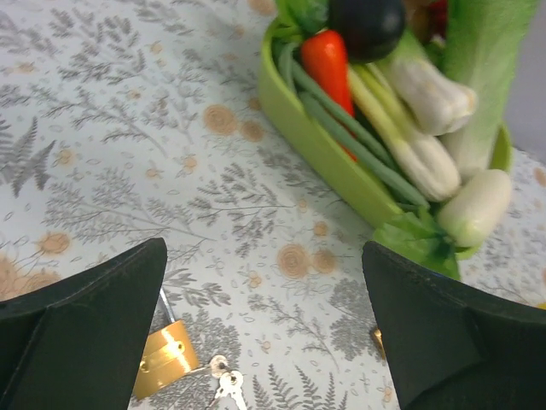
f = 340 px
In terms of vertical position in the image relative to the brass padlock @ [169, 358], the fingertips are further up.
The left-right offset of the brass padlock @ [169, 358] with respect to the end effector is 0.082 metres to the left.
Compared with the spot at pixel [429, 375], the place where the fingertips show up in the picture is higher.
